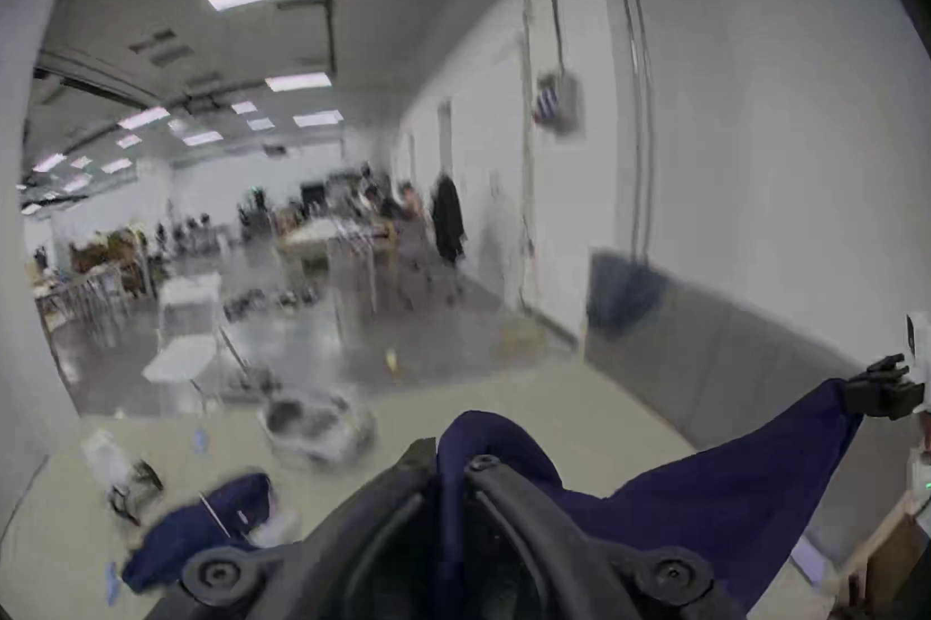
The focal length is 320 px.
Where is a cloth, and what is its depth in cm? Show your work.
Position in the image: (447, 217)
Edge pixels: (440, 179), (454, 263)
Apparent size = sqrt((454 - 440)^2 + (263 - 179)^2) = 85 px
Real size ≈ 78.6 cm
Distance from the camera = focal length * real size / apparent size = 320 * 78.6 / 85 = 295.9 cm
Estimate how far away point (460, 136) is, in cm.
363.2
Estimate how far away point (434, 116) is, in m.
4.406
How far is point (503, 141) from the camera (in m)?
2.631
